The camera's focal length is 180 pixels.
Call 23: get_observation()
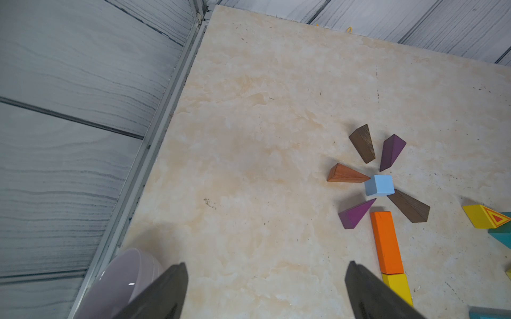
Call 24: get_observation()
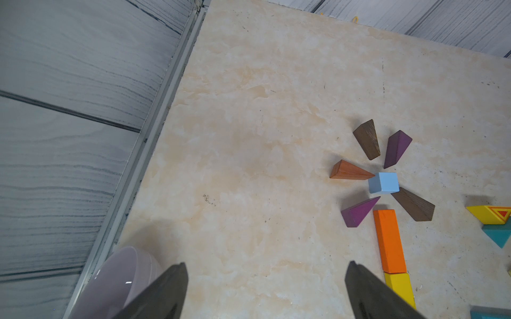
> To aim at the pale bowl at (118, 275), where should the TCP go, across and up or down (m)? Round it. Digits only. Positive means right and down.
-0.20, 0.14
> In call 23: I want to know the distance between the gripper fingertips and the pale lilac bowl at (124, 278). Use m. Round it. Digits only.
0.26
